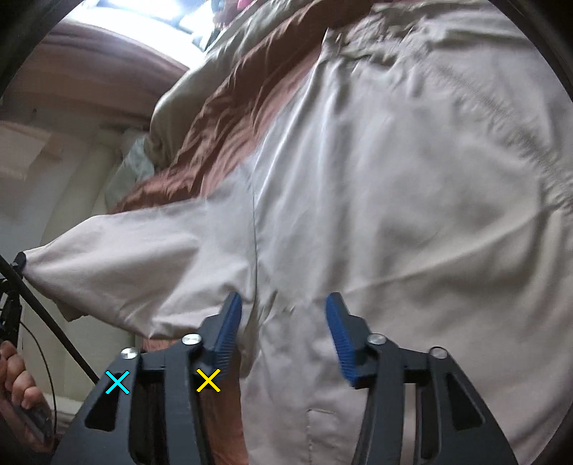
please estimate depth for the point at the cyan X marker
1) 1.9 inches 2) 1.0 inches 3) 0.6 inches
1) 1.9 inches
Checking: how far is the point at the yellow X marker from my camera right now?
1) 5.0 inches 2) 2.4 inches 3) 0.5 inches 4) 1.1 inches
2) 2.4 inches
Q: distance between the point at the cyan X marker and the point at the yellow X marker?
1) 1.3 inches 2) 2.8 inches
1) 1.3 inches
